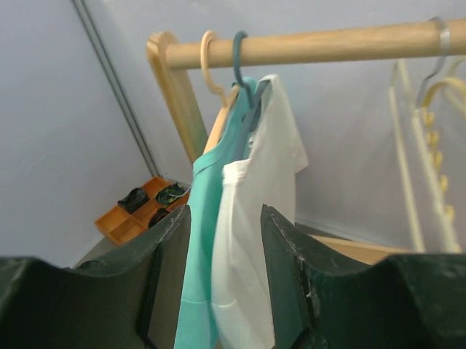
The t-shirt near (259,179) is located 21.4 cm from the end effector's fingertips.
Measured along the approach axis, the fingertips are short of the wooden rod near (410,40) by 15.6 cm.
For alignment with the wooden rod near (410,40), the direction of travel is right.
